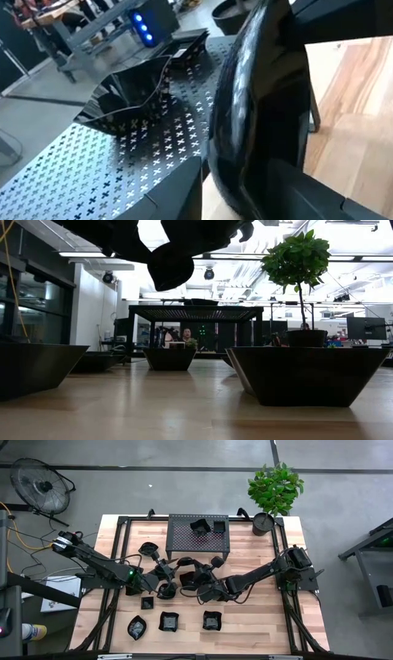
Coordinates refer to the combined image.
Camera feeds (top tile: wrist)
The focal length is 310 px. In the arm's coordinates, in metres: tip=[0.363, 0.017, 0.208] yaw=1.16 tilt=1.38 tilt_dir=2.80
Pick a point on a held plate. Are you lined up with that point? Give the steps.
Held plate: pixel (252, 70)
Spot straight below the gripper: (240, 174)
Error right in the image ≈ 0.014 m
Error up in the image ≈ 0.014 m
Image right, in the arm's axes = (cos(yaw), sin(yaw)) = (cos(1.16), sin(1.16)) = (0.399, 0.917)
Image up, in the arm's axes = (-sin(yaw), cos(yaw)) = (-0.917, 0.399)
Move = error right · image right + error up · image up = 0.014 · (0.399, 0.917) + 0.014 · (-0.917, 0.399) = (-0.007, 0.018) m
New position = tip + move = (0.363, 0.017) + (-0.007, 0.018) = (0.356, 0.035) m
Length of the move = √((-0.007)² + 0.018²) = 0.019 m
Lined up (within 0.02 m)? 0.019 < 0.02, so yes
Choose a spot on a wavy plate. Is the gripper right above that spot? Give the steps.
Wavy plate: pixel (127, 99)
Spot straight below the gripper: (240, 174)
Error right in the image ≈ -0.124 m
Error up in the image ≈ 0.218 m
Image right, in the arm's axes = (cos(yaw), sin(yaw)) = (cos(1.16), sin(1.16)) = (0.399, 0.917)
Image up, in the arm's axes = (-sin(yaw), cos(yaw)) = (-0.917, 0.399)
Move = error right · image right + error up · image up = -0.124 · (0.399, 0.917) + 0.218 · (-0.917, 0.399) = (-0.249, -0.027) m
New position = tip + move = (0.363, 0.017) + (-0.249, -0.027) = (0.114, -0.010) m
Length of the move = √((-0.249)² + (-0.027)²) = 0.250 m
Lined up (within 0.02 m)? 0.250 ≥ 0.02, so no
